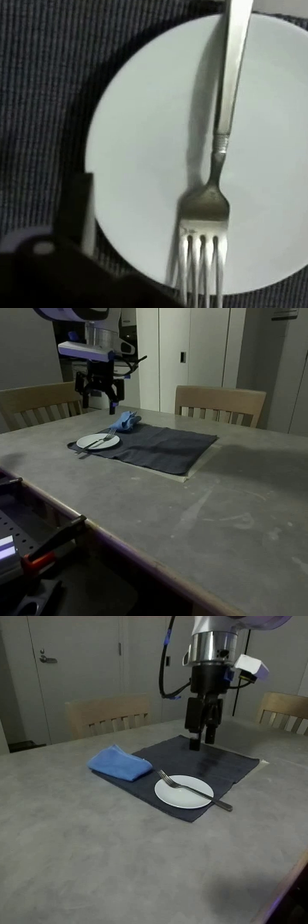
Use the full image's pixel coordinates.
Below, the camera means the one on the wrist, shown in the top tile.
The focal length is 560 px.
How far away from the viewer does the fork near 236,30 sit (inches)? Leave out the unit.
10.2

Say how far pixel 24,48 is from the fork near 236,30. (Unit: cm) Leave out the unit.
10.0

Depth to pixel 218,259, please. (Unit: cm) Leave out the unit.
29.1

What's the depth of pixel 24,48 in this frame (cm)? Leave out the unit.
26.5

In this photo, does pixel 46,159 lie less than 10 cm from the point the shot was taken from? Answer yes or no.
no

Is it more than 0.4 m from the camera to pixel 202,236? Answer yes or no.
no

